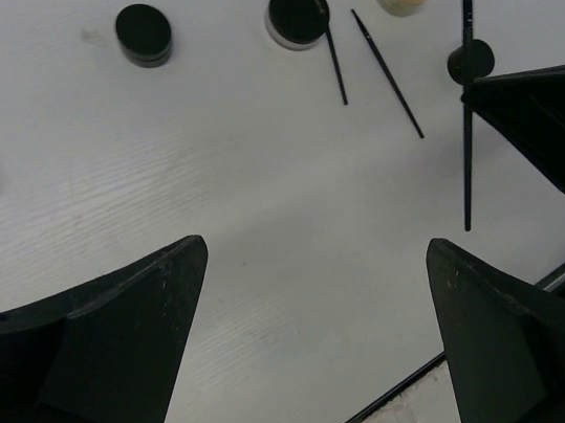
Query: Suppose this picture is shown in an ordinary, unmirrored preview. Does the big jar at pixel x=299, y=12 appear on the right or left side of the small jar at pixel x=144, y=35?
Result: Right.
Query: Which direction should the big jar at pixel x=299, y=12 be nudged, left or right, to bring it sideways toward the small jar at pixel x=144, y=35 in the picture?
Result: Left.
